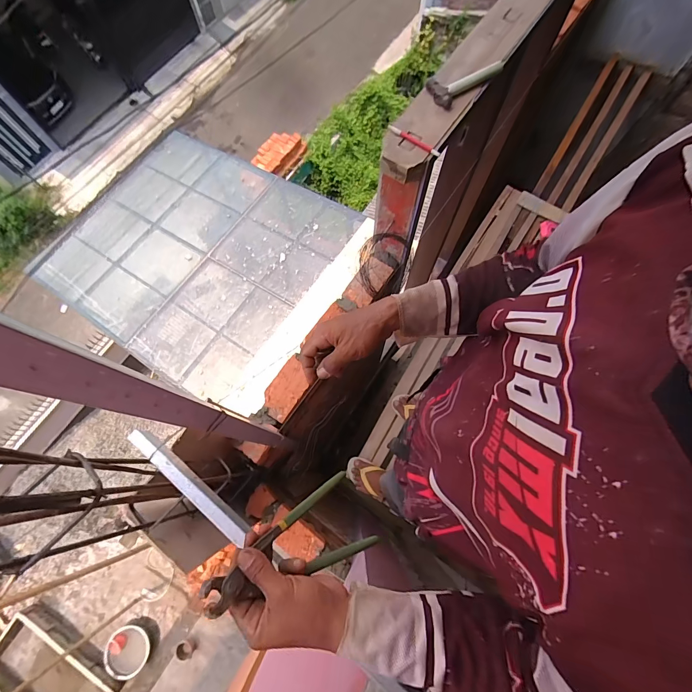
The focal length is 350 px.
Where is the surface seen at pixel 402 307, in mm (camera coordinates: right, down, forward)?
(72, -49, 442)

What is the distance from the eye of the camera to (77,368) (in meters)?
0.26

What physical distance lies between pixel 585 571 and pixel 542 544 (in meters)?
0.03

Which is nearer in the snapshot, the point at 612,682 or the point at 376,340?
the point at 612,682

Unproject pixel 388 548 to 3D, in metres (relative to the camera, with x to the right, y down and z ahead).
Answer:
(0.190, 0.900, 1.547)

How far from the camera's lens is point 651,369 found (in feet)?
0.56

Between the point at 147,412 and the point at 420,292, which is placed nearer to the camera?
the point at 147,412

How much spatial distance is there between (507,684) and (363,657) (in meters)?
0.13

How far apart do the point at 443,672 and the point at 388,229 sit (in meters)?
1.07

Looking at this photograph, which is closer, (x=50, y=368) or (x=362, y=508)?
(x=50, y=368)

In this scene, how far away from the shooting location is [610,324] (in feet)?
0.64

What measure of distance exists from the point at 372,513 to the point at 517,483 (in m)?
2.60

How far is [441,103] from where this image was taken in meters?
0.90

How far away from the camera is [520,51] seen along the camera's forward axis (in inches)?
46.75

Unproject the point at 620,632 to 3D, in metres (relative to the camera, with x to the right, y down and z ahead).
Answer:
(0.129, 0.134, 0.163)

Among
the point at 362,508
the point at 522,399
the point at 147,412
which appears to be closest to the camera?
the point at 522,399

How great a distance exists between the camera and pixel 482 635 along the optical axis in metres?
0.33

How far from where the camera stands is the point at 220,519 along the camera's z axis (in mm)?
469

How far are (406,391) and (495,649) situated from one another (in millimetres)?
1193

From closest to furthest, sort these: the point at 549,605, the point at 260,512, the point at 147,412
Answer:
1. the point at 549,605
2. the point at 147,412
3. the point at 260,512

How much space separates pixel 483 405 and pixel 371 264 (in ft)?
3.39

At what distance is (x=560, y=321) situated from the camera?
0.23 m

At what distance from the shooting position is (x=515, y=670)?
312mm
